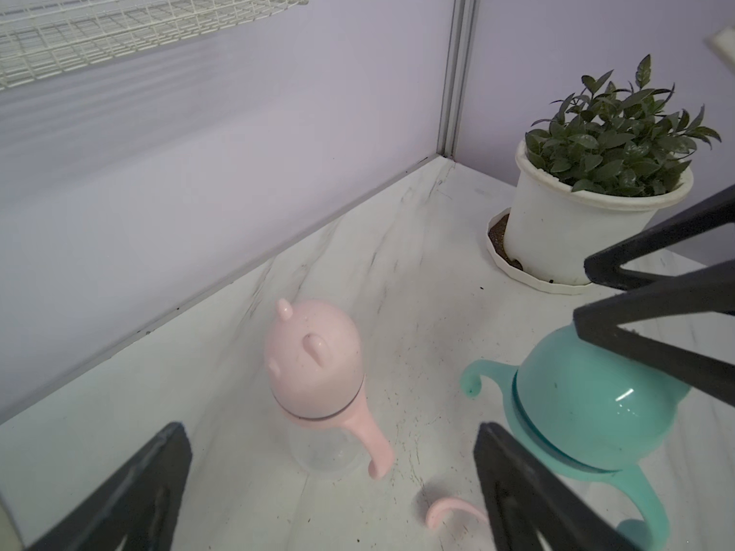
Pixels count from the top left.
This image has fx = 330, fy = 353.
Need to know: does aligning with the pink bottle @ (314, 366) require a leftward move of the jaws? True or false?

True

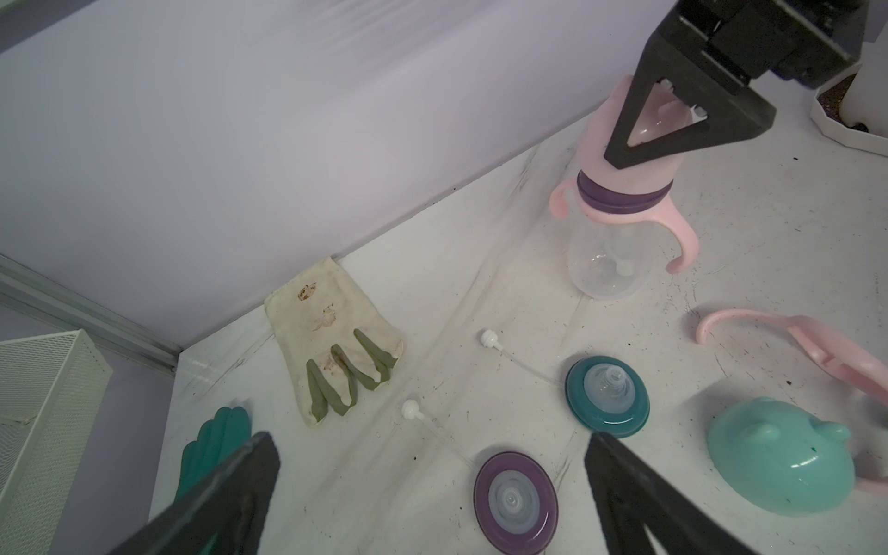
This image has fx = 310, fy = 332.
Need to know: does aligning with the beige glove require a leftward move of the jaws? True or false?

True

